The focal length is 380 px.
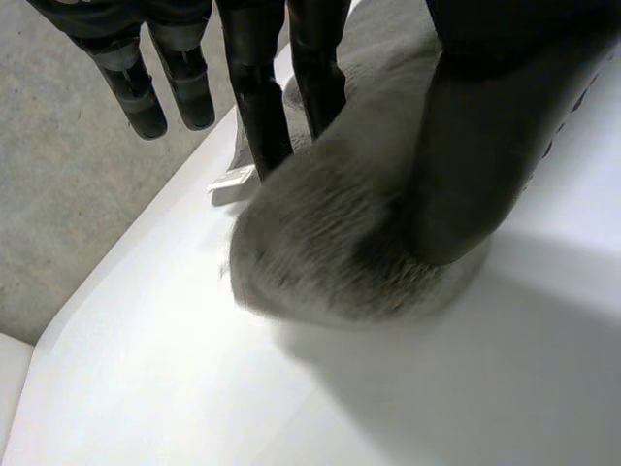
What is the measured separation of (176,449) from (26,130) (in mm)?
529

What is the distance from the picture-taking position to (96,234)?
1.936ft

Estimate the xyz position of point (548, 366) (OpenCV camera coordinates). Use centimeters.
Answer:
(6.3, 3.5, 10.1)

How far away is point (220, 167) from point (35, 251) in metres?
0.34

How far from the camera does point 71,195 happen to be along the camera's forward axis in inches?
22.11

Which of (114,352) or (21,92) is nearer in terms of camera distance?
(114,352)

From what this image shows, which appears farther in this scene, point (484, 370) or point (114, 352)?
point (114, 352)

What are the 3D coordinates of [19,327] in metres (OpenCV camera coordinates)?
(-0.440, 0.138, 0.569)

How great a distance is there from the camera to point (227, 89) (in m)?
0.63

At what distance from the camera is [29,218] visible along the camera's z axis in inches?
21.42

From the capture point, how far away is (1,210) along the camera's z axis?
1.725 ft

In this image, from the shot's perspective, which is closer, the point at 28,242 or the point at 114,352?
the point at 114,352

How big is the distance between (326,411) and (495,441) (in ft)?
0.19

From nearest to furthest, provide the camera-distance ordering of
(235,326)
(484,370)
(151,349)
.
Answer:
(484,370)
(235,326)
(151,349)

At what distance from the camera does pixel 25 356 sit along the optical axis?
1.747 feet

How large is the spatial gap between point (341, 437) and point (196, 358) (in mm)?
118

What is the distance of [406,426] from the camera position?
11.6cm

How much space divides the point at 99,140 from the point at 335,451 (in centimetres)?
58.3

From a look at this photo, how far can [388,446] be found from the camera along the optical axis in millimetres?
115

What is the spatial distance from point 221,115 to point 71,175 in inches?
9.65

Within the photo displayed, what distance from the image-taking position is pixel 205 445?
0.556ft

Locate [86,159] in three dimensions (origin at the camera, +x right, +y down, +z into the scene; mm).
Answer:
(-333, -113, 560)

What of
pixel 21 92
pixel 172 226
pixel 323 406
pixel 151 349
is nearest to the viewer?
pixel 323 406
